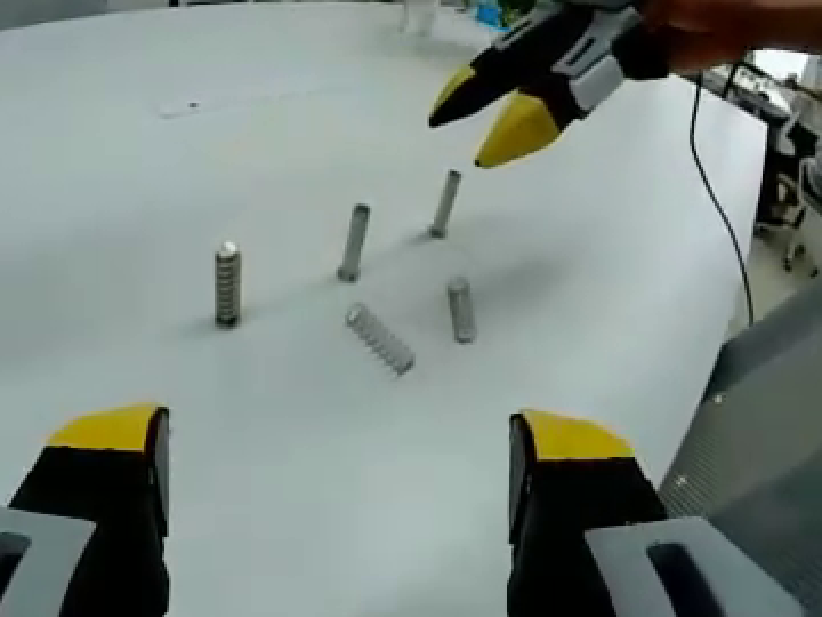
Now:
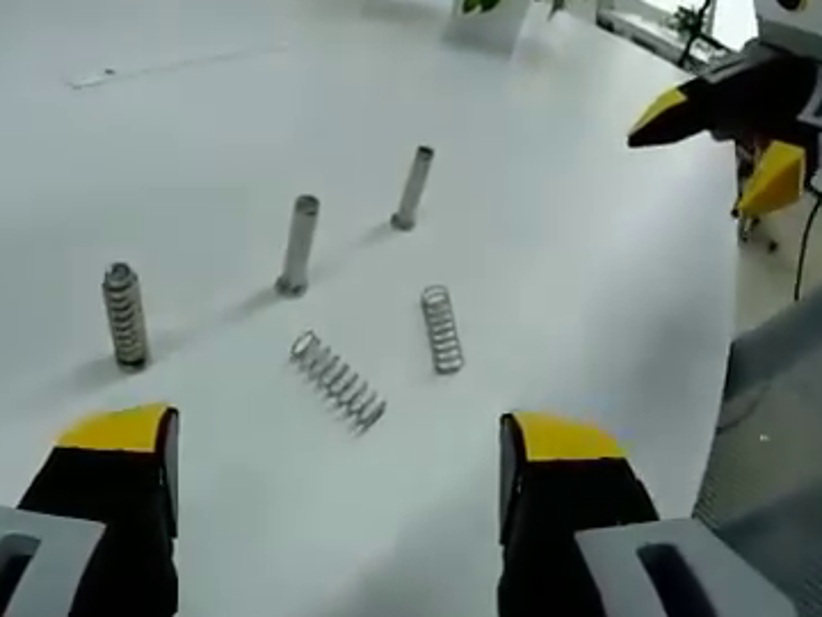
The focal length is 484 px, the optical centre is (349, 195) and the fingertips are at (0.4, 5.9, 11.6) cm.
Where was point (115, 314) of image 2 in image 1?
[220, 280]
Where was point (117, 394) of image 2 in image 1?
[212, 344]
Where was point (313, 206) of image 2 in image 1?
[366, 213]
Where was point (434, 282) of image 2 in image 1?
[458, 275]
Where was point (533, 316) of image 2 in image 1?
[551, 313]
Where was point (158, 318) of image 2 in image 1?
[244, 293]
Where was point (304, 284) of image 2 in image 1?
[358, 272]
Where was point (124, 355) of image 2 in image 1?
[222, 314]
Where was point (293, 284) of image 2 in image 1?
[349, 272]
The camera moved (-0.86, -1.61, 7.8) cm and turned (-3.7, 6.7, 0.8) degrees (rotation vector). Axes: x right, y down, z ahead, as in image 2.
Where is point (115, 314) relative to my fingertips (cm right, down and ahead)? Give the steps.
Same point in image 1: (220, 280)
Lens distortion: too large to triangulate
Depth by eye ≈ 17.2 cm
Right of the camera ≈ -9.3 cm
Down from the camera ≈ 4.7 cm
Offset = (right, down, depth) - fingertips = (-9.3, 4.7, 17.2) - (0.4, 5.9, 11.6) = (-9.7, -1.2, 5.6) cm
Between the fingers? no
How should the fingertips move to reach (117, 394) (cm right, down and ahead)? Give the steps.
Same point in image 1: (212, 344)
Lens distortion: too large to triangulate
Depth by eye ≈ 18.3 cm
Right of the camera ≈ -10.2 cm
Down from the camera ≈ 8.7 cm
Offset = (right, down, depth) - fingertips = (-10.2, 8.7, 18.3) - (0.4, 5.9, 11.6) = (-10.6, 2.8, 6.7) cm
Between the fingers? no
